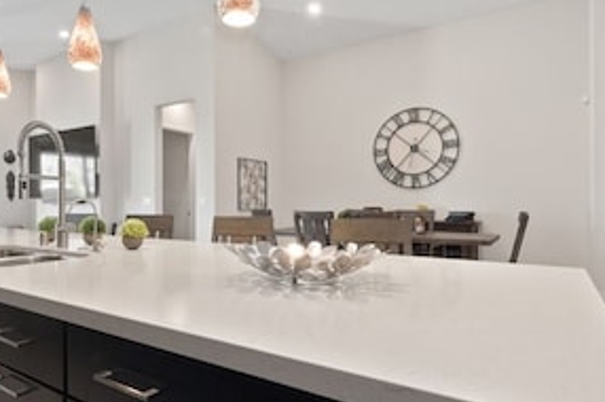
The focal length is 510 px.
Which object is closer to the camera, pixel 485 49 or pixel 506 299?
pixel 506 299

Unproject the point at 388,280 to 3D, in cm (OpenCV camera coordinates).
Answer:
(20, 20, 127)

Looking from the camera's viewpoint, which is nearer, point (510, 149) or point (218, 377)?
point (218, 377)

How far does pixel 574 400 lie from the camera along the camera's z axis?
51 centimetres

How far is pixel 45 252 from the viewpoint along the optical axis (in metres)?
1.89

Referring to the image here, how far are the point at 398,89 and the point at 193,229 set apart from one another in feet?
10.8

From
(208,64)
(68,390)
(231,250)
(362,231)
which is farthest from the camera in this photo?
(208,64)

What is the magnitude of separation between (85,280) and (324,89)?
21.0 feet

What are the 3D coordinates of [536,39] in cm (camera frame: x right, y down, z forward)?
(248, -176, 593)

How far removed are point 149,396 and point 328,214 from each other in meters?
4.81

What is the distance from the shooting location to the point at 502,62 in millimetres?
6116

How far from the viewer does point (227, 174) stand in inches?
244

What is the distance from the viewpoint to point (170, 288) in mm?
1069

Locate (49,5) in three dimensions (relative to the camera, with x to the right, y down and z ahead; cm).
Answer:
(-286, -218, 537)

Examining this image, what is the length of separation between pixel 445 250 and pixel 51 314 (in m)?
5.00

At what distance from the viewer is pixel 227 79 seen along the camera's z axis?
625 centimetres

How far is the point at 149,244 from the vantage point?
222 centimetres

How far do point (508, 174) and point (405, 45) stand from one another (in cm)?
208

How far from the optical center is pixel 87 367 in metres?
0.90

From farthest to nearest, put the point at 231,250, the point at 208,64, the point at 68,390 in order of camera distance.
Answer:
the point at 208,64, the point at 231,250, the point at 68,390

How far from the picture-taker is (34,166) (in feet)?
22.2

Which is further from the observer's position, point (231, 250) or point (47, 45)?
point (47, 45)

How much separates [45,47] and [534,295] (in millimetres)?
7516
